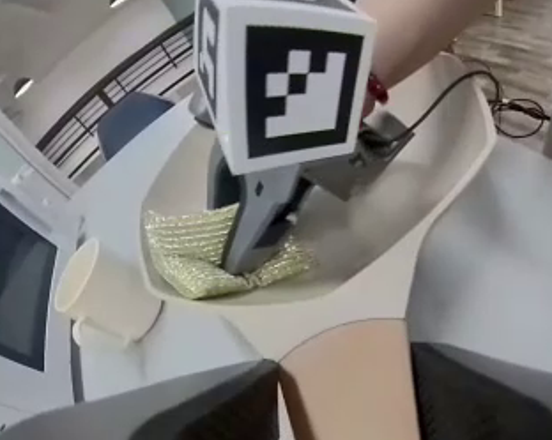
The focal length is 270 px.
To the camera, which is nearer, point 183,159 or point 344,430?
point 344,430

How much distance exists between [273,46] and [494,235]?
0.199 meters

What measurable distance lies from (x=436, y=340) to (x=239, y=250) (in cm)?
14.8

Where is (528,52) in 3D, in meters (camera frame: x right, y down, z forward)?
(1.879, -1.366, 1.274)

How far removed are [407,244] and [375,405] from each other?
0.063 meters

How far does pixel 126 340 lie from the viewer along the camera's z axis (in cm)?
27.6

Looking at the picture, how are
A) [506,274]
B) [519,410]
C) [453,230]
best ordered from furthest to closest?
1. [453,230]
2. [506,274]
3. [519,410]

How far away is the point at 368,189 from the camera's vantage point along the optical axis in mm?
247

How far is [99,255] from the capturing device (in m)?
0.255

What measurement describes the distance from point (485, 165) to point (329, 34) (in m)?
0.207

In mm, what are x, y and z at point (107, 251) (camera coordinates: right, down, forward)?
(-178, 32, 269)

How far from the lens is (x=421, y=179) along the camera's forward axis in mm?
215

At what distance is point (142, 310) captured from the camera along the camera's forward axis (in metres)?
0.283

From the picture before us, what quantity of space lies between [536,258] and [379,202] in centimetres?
14.1

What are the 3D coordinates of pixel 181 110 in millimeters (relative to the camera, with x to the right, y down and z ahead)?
(-283, -314, 751)

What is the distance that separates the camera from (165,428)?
0.154ft

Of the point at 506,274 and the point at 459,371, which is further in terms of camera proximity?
the point at 506,274

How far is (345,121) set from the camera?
0.116 metres

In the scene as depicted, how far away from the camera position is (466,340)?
0.444ft

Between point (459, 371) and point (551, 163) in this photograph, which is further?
point (551, 163)

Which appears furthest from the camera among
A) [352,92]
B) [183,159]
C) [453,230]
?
[183,159]

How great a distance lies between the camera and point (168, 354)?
261 millimetres

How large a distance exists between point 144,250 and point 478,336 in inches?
10.58
